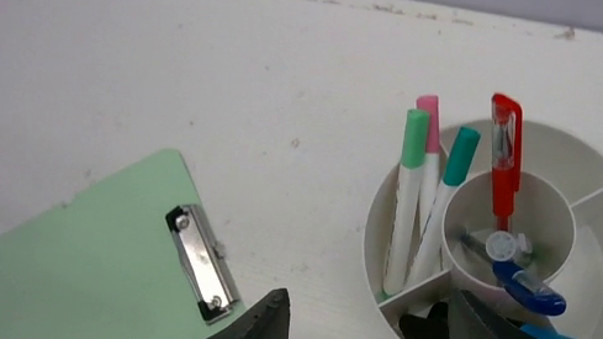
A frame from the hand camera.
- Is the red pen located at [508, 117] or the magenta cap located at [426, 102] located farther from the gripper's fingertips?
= magenta cap
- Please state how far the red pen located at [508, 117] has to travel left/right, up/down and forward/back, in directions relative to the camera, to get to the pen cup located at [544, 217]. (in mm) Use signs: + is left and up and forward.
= (-27, -43, +32)
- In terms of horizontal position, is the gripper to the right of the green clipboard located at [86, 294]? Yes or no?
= yes
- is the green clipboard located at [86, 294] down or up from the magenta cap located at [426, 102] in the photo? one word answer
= down
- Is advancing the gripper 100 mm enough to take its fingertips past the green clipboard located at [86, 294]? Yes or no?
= no
